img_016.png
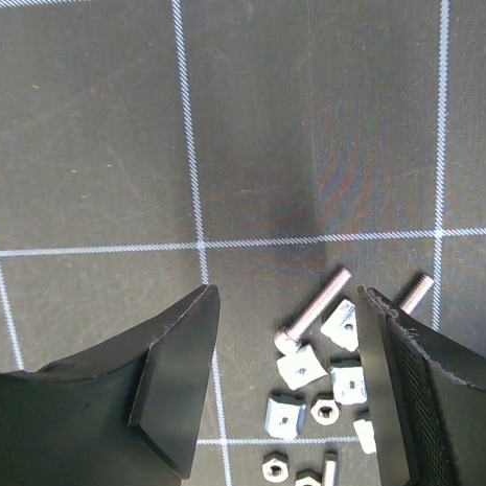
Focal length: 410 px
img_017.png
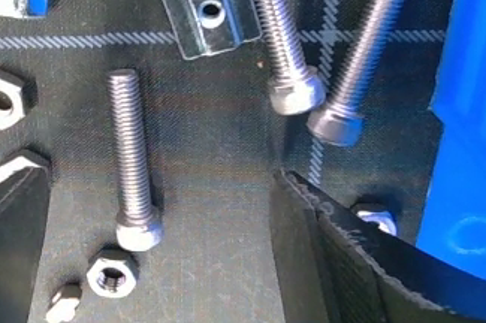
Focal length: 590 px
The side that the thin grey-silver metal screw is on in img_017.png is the left.
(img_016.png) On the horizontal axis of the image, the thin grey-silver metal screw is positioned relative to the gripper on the right.
